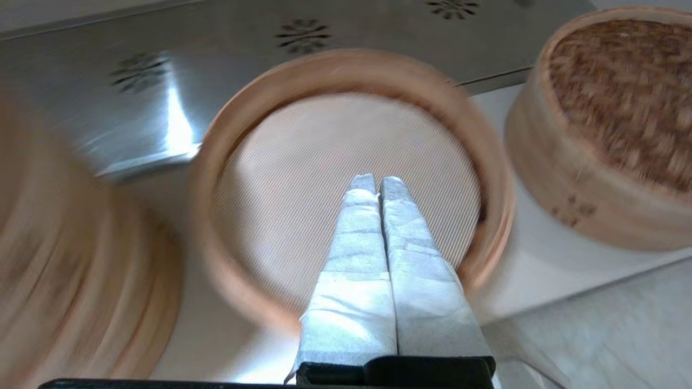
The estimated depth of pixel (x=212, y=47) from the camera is 54 centimetres.
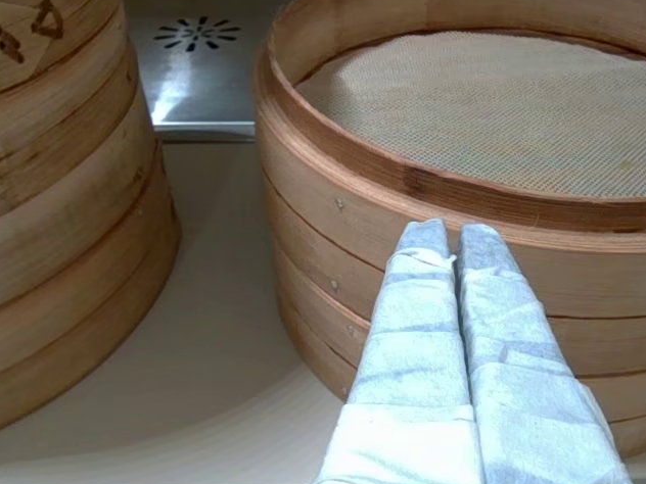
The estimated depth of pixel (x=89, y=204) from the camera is 32 centimetres.
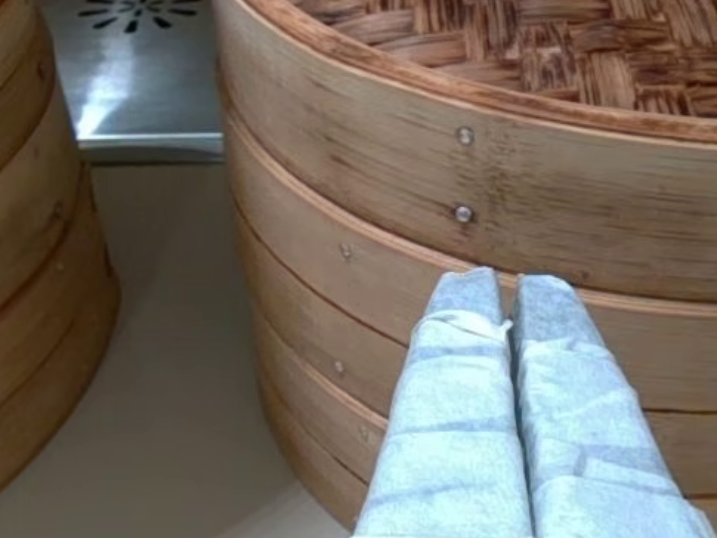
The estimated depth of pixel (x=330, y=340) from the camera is 29 centimetres.
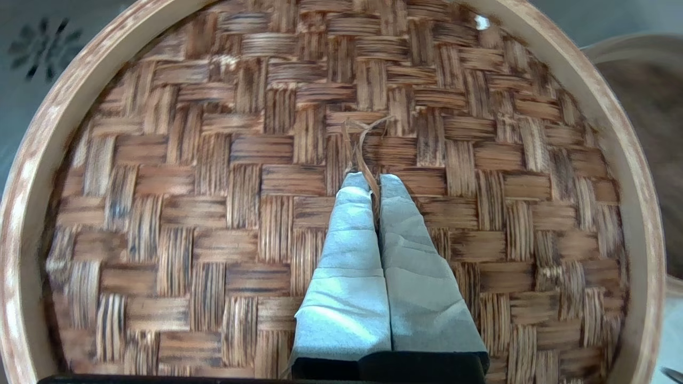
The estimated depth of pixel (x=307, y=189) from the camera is 15 centimetres.
